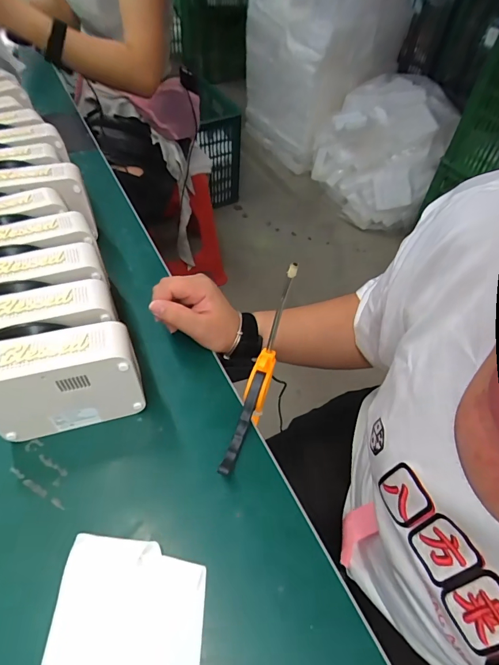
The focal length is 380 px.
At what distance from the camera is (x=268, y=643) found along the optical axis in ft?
0.93

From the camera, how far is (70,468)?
349 millimetres

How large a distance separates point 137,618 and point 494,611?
0.25 meters

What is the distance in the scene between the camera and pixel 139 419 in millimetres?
380

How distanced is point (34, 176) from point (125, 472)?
1.194 ft

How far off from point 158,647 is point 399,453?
0.23 meters

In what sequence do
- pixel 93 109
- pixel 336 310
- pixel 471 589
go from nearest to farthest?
pixel 471 589, pixel 336 310, pixel 93 109

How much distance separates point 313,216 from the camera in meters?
1.71

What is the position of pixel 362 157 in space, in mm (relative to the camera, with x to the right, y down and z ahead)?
(451, -700, 1527)

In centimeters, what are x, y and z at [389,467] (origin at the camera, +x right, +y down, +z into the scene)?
(11.6, 11.2, 31.8)

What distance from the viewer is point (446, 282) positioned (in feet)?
0.88

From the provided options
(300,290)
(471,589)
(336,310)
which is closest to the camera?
(471,589)

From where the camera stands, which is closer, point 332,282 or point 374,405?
point 374,405

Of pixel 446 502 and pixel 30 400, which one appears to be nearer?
pixel 446 502

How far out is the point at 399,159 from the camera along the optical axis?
1408mm

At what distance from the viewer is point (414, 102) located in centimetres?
143.4

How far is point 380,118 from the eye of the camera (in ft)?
4.61

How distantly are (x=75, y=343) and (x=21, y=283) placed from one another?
0.309 ft

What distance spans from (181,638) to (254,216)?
1616 mm

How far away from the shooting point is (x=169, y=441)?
1.198 ft

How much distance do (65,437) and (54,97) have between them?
3.132 feet

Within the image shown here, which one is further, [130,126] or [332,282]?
[332,282]

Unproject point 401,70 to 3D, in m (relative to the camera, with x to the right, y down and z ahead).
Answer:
(0.616, -1.059, 1.549)
